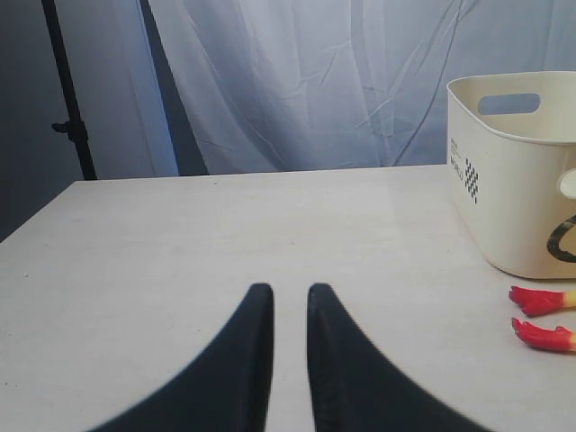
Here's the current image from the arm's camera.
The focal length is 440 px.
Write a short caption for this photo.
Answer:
A gripper faces a mostly empty white table with a cream bin and red items on the right.
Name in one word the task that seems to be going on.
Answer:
Unclear
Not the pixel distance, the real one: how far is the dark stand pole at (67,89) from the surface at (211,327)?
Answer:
57.4 centimeters
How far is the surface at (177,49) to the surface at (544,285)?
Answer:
71.9 centimeters
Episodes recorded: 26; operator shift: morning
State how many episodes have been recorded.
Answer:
26 episodes have been recorded.
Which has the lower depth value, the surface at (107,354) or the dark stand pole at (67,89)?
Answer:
the surface at (107,354)
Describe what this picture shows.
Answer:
A white tabletop with a cream-colored bin and two red objects at its right side, in front of a pale hanging sheet, with dark gripper fingers at the bottom edge.
